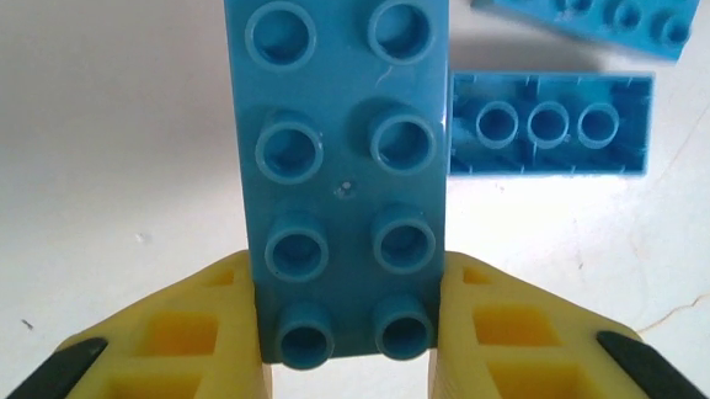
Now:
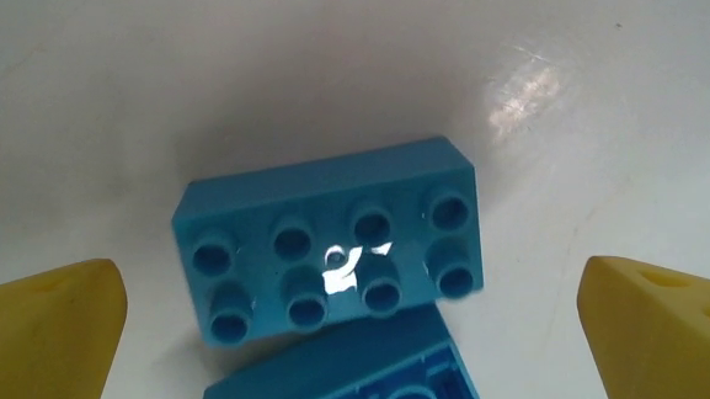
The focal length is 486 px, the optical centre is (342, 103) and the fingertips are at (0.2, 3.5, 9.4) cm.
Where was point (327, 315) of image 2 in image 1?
[587, 13]
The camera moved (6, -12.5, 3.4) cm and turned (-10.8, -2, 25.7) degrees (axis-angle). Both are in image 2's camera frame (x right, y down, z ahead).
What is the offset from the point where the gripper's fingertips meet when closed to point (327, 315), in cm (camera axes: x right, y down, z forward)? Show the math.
In image 1: (587, 13)
Lens distortion: small
Without the rotation = (587, 13) rotated by (10.8, 2, -25.7) degrees = (537, -200)
Parallax in y = -200 − 315 = -515 px
Pixels from centre = -200 − 103 = -303 px
Depth = (focal length × move down − pixels from centre × move ahead) / parallax = (486 × (-12.5) − (-303) × 3.4) / (-515) = (-6075 − (-1030.2)) / (-515) = -5044.8 / (-515) = 9.8 cm
Right of the camera = (x − centre x) × depth / focal length = (327 − 342) × 9.8 / 486 = -0.3 cm
Down from the camera = (y − centre y) × depth / focal length = (315 − 103) × 9.8 / 486 = 4.3 cm
Offset = (right, down, depth) − fingertips = (-0.3, 4.3, 9.8) − (0.2, 3.5, 9.4) = (-0.5, 0.8, 0.4) cm
Between the fingers? yes
